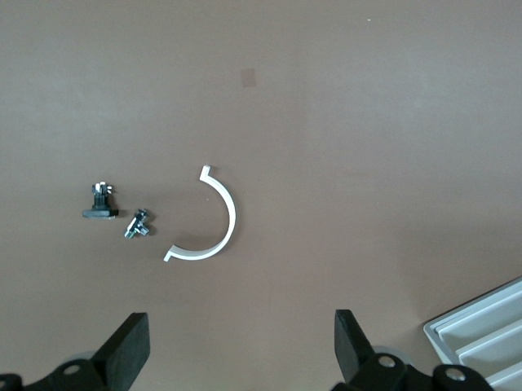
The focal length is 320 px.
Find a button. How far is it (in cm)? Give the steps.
Pixel: (137, 223)
Endpoints: (137, 210), (137, 234)
Span in the image = 234 - 210 = 24 px
True span ≈ 4.4 cm
Distance = focal length · true span / span in the image = 320 · 4.4 / 24 = 58.7 cm
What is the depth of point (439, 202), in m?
0.560
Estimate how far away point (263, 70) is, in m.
0.530
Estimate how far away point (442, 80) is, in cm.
52.1
